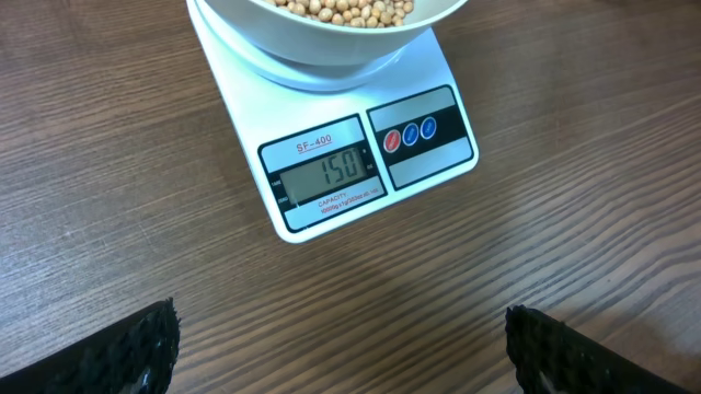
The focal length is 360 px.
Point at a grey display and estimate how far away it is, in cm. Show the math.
Pixel: (332, 171)
Opposite edges: (286, 190), (361, 160)
Size in the image = √((361 - 286)² + (190 - 160)²) = 81 px
Actual size ≈ 5.1 cm
Distance = focal length · actual size / size in the image = 360 · 5.1 / 81 = 22.7 cm
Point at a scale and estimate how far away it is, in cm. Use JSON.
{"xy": [356, 137], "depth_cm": 22.4}
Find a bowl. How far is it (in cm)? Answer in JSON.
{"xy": [308, 42], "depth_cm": 15.2}
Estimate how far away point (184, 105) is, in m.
0.219
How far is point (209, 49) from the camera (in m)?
0.208
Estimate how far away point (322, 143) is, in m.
0.217
